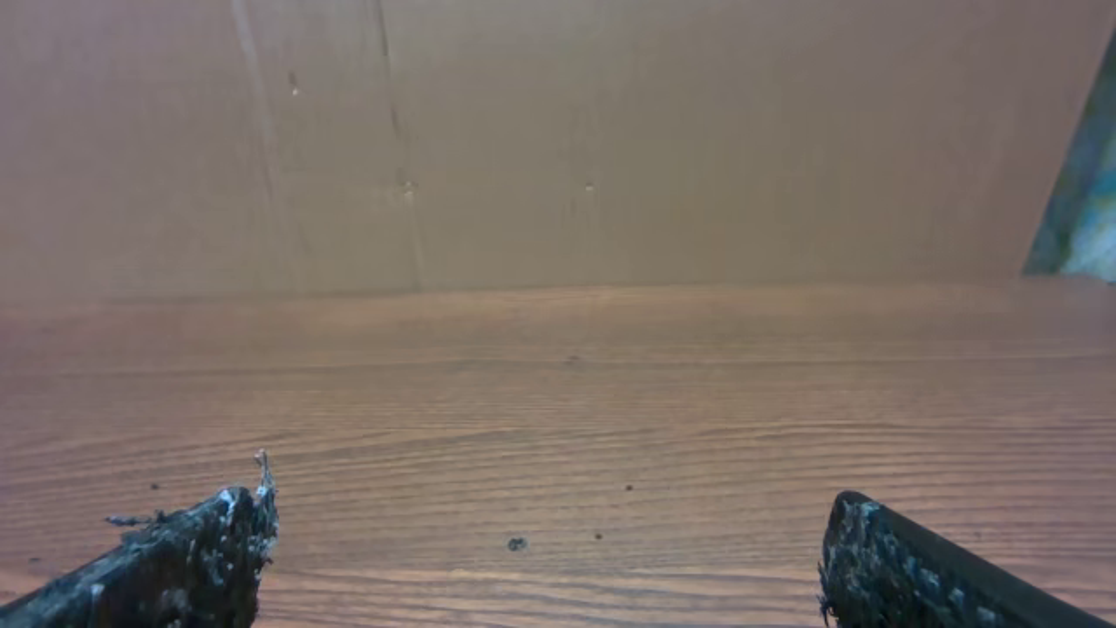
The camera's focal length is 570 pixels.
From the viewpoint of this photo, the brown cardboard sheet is 23.0in away.
